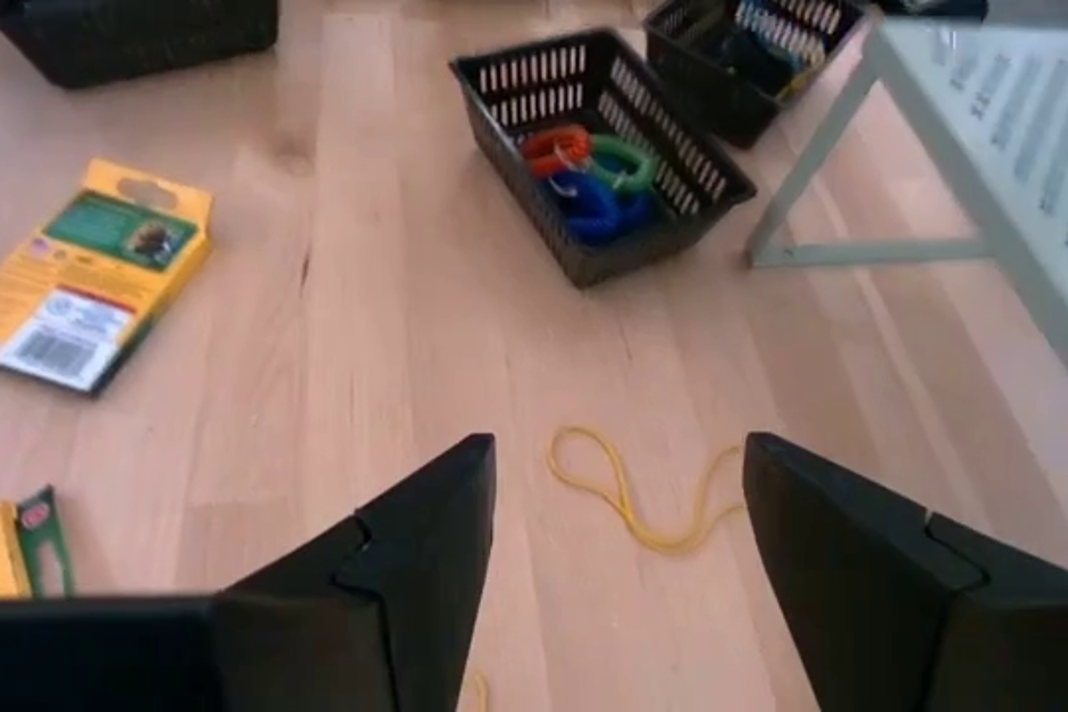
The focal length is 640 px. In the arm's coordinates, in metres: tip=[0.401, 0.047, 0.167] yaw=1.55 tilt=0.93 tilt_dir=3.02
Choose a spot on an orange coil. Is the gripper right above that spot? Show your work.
Orange coil: pixel (558, 147)
Spot straight below the gripper: (532, 634)
Error right in the picture ≈ 0.004 m
Error up in the picture ≈ 0.255 m
Picture right, in the arm's axes = (cos(yaw), sin(yaw)) = (cos(1.55), sin(1.55)) = (0.021, 1.000)
Picture up, in the arm's axes = (-sin(yaw), cos(yaw)) = (-1.000, 0.021)
Move = error right × picture right + error up × picture up = 0.004 × (0.021, 1.000) + 0.255 × (-1.000, 0.021) = (-0.255, 0.009) m
Goal = tip + move = (0.401, 0.047) + (-0.255, 0.009) = (0.146, 0.056) m
Distance to move = √((-0.255)² + 0.009²) = 0.255 m
Lined up (within 0.02 m)? 0.255 ≥ 0.02, so no
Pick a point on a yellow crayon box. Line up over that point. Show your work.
Yellow crayon box: pixel (66, 307)
Spot straight below the gripper: (532, 634)
Error right in the picture ≈ -0.220 m
Error up in the picture ≈ 0.129 m
Picture right, in the arm's axes = (cos(yaw), sin(yaw)) = (cos(1.55), sin(1.55)) = (0.021, 1.000)
Picture up, in the arm's axes = (-sin(yaw), cos(yaw)) = (-1.000, 0.021)
Move = error right × picture right + error up × picture up = -0.220 × (0.021, 1.000) + 0.129 × (-1.000, 0.021) = (-0.134, -0.217) m
Goal = tip + move = (0.401, 0.047) + (-0.134, -0.217) = (0.267, -0.170) m
Distance to move = √((-0.134)² + (-0.217)²) = 0.255 m
Lined up already (within 0.02 m)? 0.255 ≥ 0.02, so no
